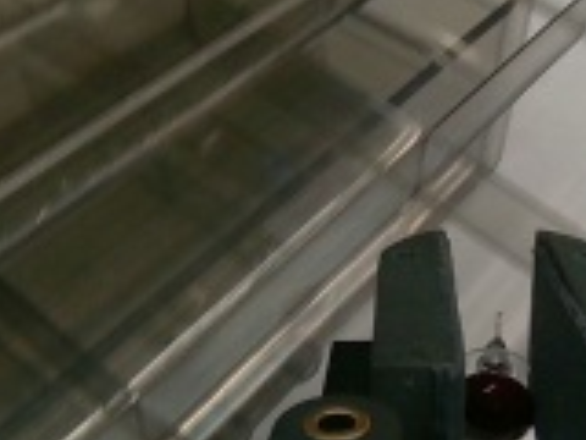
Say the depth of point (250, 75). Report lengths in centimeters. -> 14.1 centimeters
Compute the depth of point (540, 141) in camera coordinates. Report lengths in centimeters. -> 27.4 centimeters
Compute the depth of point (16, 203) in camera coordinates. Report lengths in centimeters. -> 12.1 centimeters
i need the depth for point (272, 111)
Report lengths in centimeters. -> 15.1 centimeters
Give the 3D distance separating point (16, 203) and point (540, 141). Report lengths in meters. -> 0.201 meters
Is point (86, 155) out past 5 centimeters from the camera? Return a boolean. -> True
